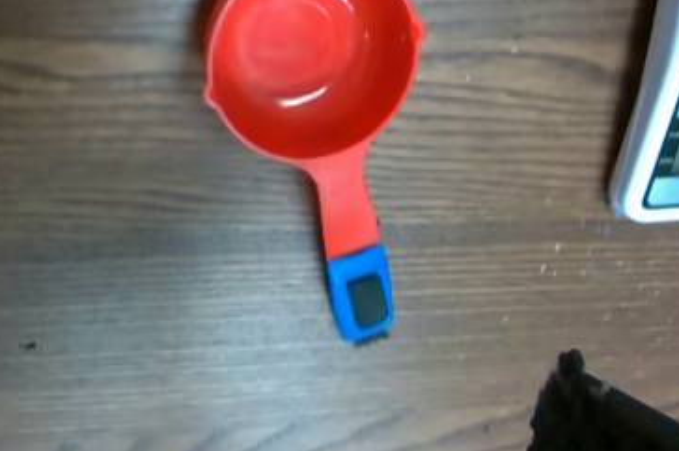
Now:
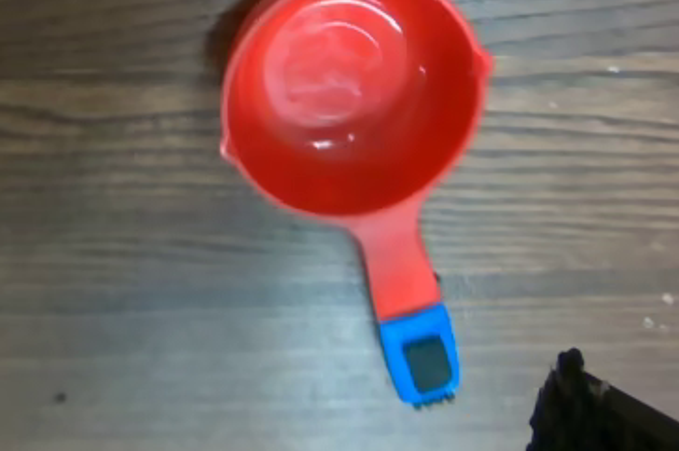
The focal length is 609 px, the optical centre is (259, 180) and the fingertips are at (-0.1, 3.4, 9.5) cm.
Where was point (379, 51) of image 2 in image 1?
[331, 24]
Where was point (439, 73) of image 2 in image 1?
[382, 42]
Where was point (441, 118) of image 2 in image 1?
[382, 80]
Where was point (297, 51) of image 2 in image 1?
[265, 21]
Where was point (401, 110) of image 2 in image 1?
[349, 75]
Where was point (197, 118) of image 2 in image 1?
[175, 78]
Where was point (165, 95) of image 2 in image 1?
[147, 57]
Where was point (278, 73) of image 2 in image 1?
[249, 40]
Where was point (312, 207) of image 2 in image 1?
[279, 152]
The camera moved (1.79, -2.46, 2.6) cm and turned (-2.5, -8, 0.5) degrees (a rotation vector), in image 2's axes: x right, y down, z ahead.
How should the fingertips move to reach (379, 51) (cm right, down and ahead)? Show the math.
In image 1: (331, 24)
Lens distortion: small
Without the rotation = (331, 24) rotated by (2.5, 8, -0.5) degrees = (419, -10)
Disparity in y = -10 - 51 = -61 px
Pixels from centre = -10 - 180 = -190 px
Depth = (focal length * move down - pixels from centre * move ahead) / disparity = (609 * (-2.46) - (-190) * 2.6) / (-61) = (-1498.14 - (-494)) / (-61) = -1004.14 / (-61) = 16.5 cm
Right of the camera = (x - centre x) * depth / focal length = (379 - 259) * 16.5 / 609 = 3.3 cm
Down from the camera = (y - centre y) * depth / focal length = (51 - 180) * 16.5 / 609 = -3.5 cm
Offset = (right, down, depth) - fingertips = (3.3, -3.5, 16.5) - (-0.1, 3.4, 9.5) = (3.4, -6.9, 7.0) cm
Would closing now pinch that exact spot? no
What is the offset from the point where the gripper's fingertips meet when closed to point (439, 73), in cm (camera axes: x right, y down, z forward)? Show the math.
In image 1: (382, 42)
Lens distortion: small
Without the rotation = (382, 42) rotated by (2.5, 8, -0.5) degrees = (474, 6)
Disparity in y = 6 - 73 = -67 px
Pixels from centre = 6 - 180 = -174 px
Depth = (focal length * move down - pixels from centre * move ahead) / disparity = (609 * (-2.46) - (-174) * 2.6) / (-67) = (-1498.14 - (-452.4)) / (-67) = -1045.74 / (-67) = 15.6 cm
Right of the camera = (x - centre x) * depth / focal length = (439 - 259) * 15.6 / 609 = 4.6 cm
Down from the camera = (y - centre y) * depth / focal length = (73 - 180) * 15.6 / 609 = -2.7 cm
Offset = (right, down, depth) - fingertips = (4.6, -2.7, 15.6) - (-0.1, 3.4, 9.5) = (4.7, -6.1, 6.1) cm
Would closing now pinch that exact spot? no
